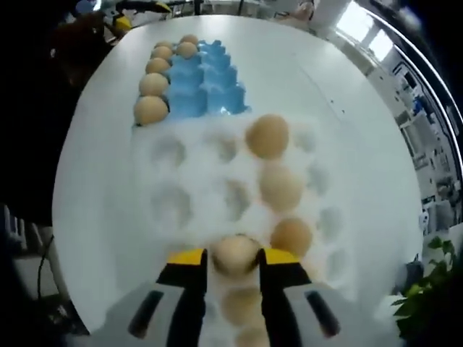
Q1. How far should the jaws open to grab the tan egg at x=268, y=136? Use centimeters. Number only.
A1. 4.3

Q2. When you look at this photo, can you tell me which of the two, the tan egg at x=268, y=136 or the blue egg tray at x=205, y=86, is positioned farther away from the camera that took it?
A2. blue egg tray

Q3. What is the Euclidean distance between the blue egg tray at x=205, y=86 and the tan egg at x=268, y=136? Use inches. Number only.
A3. 4.2

